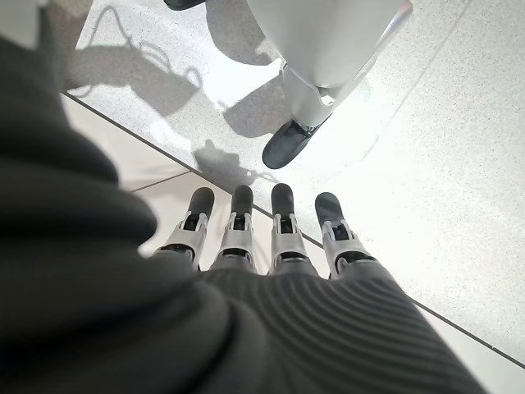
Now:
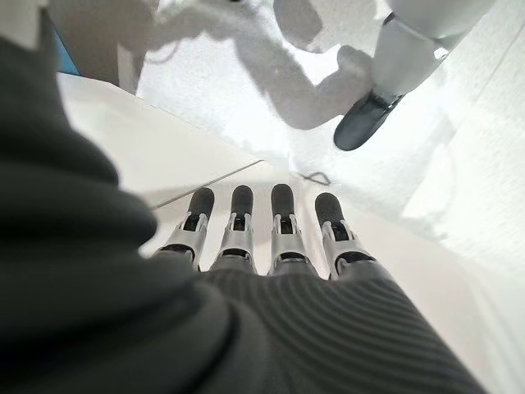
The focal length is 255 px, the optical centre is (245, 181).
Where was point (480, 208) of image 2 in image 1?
[375, 235]
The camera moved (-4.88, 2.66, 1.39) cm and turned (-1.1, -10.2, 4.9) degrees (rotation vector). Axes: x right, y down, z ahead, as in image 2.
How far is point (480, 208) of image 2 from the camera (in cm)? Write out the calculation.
In image 1: (375, 235)
Lens distortion: too large to triangulate
Depth ~ 48.0 cm
